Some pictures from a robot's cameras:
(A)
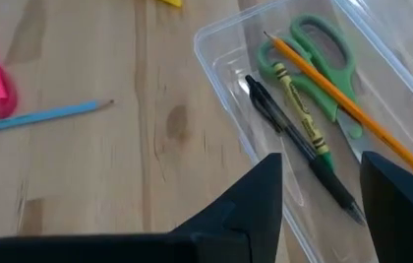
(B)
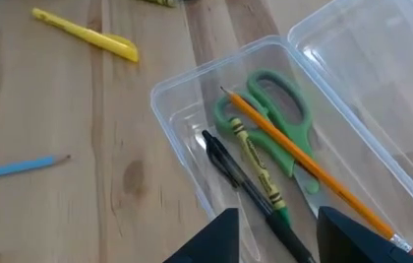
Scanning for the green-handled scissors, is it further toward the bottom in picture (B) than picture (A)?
yes
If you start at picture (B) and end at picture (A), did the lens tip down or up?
down
